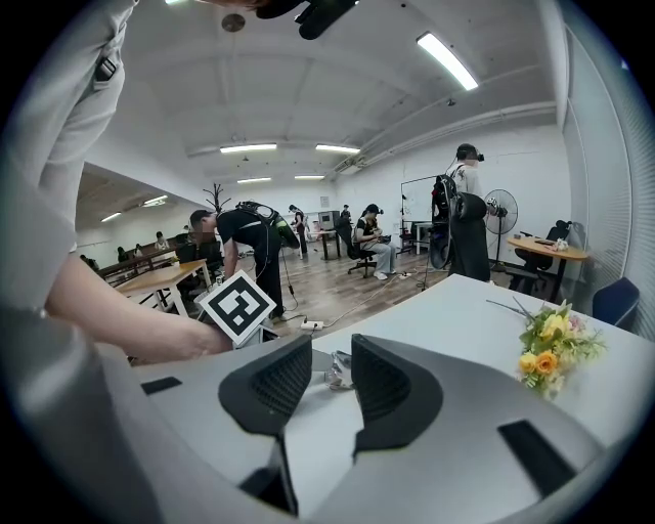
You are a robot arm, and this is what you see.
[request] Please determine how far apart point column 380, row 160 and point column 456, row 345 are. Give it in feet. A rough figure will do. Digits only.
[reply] 18
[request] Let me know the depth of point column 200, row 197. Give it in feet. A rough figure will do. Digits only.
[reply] 15
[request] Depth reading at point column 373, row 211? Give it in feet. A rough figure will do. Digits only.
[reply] 7
